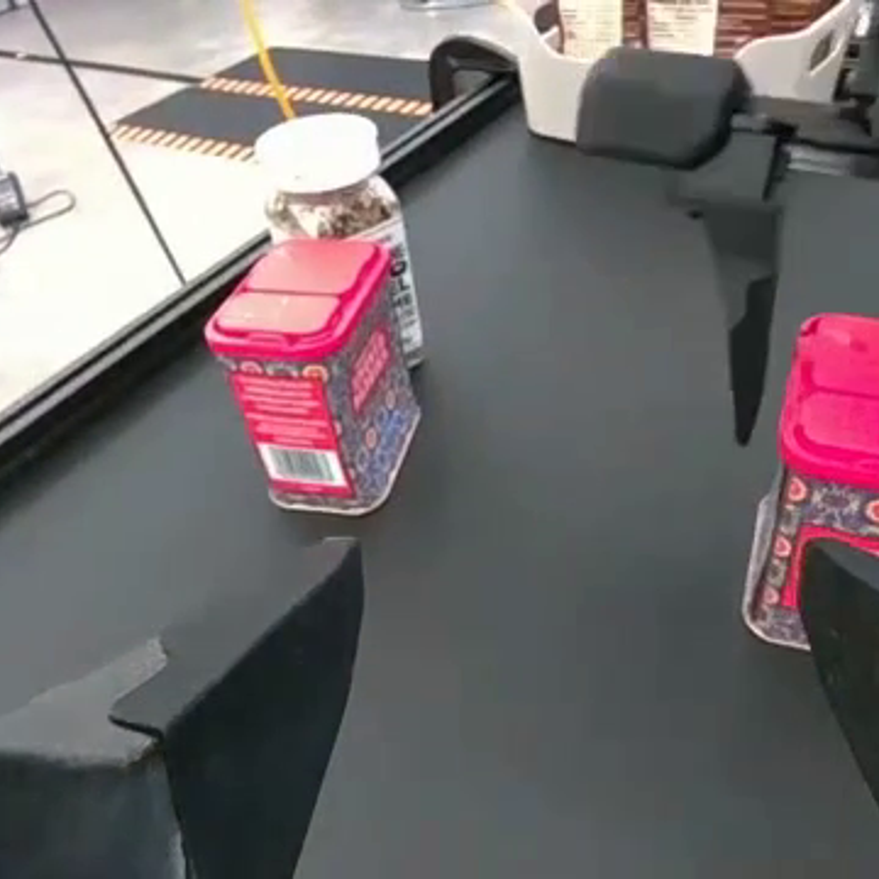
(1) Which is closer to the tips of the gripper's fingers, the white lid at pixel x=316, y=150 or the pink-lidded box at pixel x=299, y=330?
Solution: The pink-lidded box.
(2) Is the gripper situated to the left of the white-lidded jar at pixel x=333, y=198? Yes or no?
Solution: No.
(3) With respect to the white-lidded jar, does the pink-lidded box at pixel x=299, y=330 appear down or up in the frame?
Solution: Down.
